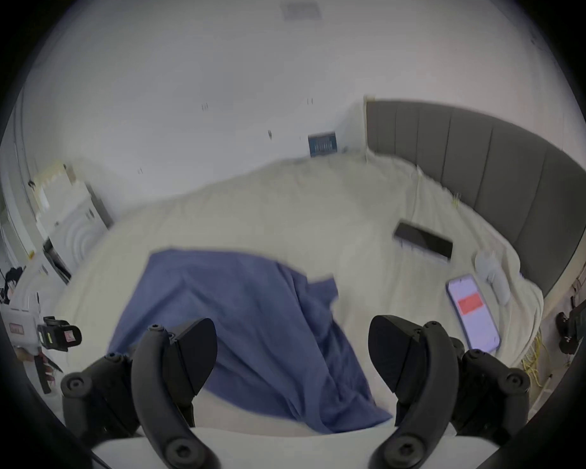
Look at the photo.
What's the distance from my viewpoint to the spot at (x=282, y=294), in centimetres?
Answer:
31.5 centimetres
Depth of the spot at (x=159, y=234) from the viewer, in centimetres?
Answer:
63.5 centimetres
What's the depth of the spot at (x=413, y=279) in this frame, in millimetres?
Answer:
293 millimetres
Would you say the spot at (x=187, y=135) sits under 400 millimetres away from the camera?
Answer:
No
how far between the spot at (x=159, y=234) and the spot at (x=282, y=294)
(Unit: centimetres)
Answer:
64.6 centimetres
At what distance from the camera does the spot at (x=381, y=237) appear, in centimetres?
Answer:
38.9 centimetres
